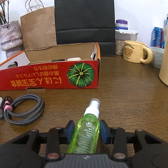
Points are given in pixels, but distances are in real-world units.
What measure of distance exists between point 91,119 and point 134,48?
366 millimetres

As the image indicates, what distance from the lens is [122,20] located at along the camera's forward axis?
0.418m

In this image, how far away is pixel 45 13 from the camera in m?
0.451

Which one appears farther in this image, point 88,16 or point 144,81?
point 88,16

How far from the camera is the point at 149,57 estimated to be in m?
0.360

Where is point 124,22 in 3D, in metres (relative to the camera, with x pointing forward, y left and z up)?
(0.420, -0.173, 0.272)

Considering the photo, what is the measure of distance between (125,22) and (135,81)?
0.991 feet

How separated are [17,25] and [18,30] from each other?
30 mm

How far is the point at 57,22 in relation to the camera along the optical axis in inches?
16.87

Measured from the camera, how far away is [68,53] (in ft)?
1.465

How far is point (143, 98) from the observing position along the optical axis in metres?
0.220

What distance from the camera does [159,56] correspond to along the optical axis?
33.8 centimetres

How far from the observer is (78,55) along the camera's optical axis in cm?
44.6

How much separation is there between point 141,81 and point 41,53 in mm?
403

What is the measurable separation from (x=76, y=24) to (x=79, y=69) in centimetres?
30.0

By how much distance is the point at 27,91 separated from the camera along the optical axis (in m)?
0.270

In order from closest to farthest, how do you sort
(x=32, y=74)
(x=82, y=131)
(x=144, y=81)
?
1. (x=82, y=131)
2. (x=32, y=74)
3. (x=144, y=81)

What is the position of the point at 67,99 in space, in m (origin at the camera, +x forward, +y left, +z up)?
(0.234, 0.035, -0.032)

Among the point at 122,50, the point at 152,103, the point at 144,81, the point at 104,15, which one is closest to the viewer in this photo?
the point at 152,103

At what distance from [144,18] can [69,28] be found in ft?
1.343

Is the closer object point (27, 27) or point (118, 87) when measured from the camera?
point (118, 87)

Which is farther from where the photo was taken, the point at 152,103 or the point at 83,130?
the point at 152,103

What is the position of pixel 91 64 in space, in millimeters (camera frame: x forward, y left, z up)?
(228, -16, 40)
